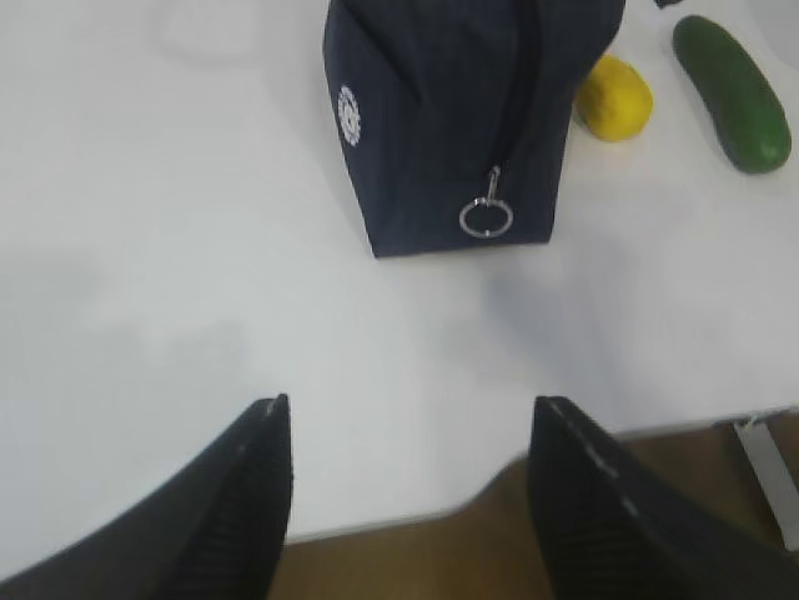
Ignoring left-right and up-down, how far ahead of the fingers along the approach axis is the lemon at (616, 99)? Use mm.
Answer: Roughly 334 millimeters ahead of the tips.
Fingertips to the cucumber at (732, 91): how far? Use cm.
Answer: The cucumber at (732, 91) is 43 centimeters away.
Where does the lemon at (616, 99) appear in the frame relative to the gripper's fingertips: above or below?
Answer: In the frame, the lemon at (616, 99) is above the gripper's fingertips.
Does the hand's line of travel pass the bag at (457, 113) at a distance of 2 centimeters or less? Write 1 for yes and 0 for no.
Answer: 0
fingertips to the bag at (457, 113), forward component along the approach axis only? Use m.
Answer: 0.19 meters in the pointing direction.
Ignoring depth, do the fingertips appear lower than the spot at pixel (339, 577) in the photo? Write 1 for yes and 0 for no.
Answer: 0.
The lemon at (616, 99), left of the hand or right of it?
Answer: Right!
